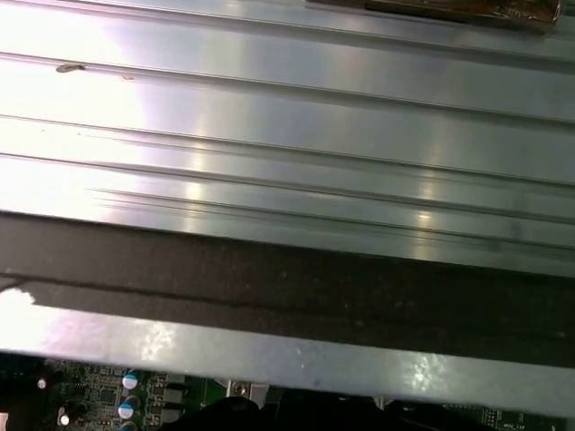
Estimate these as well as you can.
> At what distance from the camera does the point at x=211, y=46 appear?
about 23.1 cm
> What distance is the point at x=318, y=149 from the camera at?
about 23.2 cm
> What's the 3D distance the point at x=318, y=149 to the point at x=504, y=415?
about 18.5 cm
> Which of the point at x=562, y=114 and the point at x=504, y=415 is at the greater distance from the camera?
the point at x=562, y=114
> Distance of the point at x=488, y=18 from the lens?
about 22.7 cm
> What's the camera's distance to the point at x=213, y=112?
about 23.3 cm
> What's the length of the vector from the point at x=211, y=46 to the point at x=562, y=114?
about 23.2 cm
